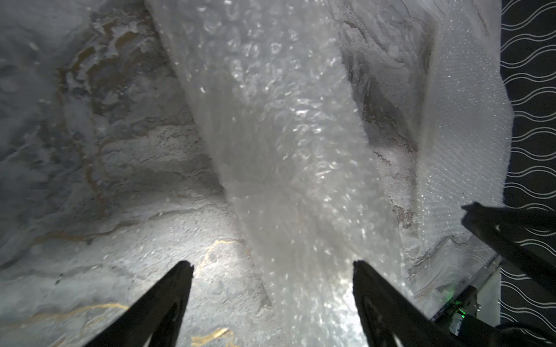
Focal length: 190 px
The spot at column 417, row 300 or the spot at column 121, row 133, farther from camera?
The spot at column 417, row 300
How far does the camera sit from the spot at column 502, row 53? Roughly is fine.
About 428 millimeters
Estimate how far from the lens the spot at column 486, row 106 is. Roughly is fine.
About 399 millimeters
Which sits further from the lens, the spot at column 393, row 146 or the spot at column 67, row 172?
The spot at column 393, row 146
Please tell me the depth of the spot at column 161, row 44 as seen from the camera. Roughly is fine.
About 127 millimeters
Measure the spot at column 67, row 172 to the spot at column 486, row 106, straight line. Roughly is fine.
About 636 millimeters
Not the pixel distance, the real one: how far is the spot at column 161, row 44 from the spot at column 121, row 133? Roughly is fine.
About 59 millimeters
